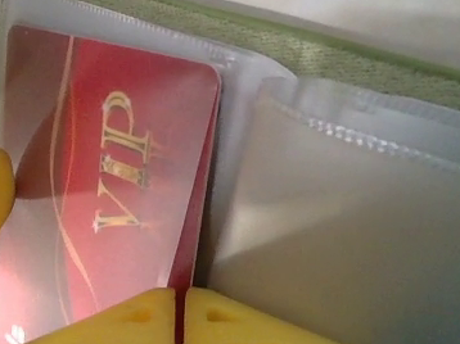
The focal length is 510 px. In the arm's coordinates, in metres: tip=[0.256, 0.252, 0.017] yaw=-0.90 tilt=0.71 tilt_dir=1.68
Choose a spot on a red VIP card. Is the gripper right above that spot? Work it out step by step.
Red VIP card: at (108, 125)
Where the gripper would land: (206, 298)
Gap right in the image: about -0.022 m
Gap up in the image: about 0.034 m
Image right, in the arm's axes = (cos(yaw), sin(yaw)) = (cos(-0.90), sin(-0.90)) = (0.622, -0.783)
Image up, in the arm's axes = (-sin(yaw), cos(yaw)) = (0.783, 0.622)
Move = gap right * image right + gap up * image up = -0.022 * (0.622, -0.783) + 0.034 * (0.783, 0.622) = (0.013, 0.038) m
Target = tip + move = (0.256, 0.252) + (0.013, 0.038) = (0.269, 0.290) m
Length of the move = sqrt(0.013^2 + 0.038^2) = 0.040 m
Lined up (within 0.02 m)? 0.040 >= 0.02, so no
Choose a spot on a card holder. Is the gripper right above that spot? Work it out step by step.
Card holder: at (411, 231)
Where the gripper would land: (206, 298)
Gap right in the image: about 0.038 m
Gap up in the image: about 0.022 m
Image right, in the arm's axes = (cos(yaw), sin(yaw)) = (cos(-0.90), sin(-0.90)) = (0.622, -0.783)
Image up, in the arm's axes = (-sin(yaw), cos(yaw)) = (0.783, 0.622)
Move = gap right * image right + gap up * image up = 0.038 * (0.622, -0.783) + 0.022 * (0.783, 0.622) = (0.041, -0.016) m
Target = tip + move = (0.256, 0.252) + (0.041, -0.016) = (0.297, 0.236) m
Length of the move = sqrt(0.041^2 + (-0.016)^2) = 0.044 m
Lined up (within 0.02 m)? 0.044 >= 0.02, so no
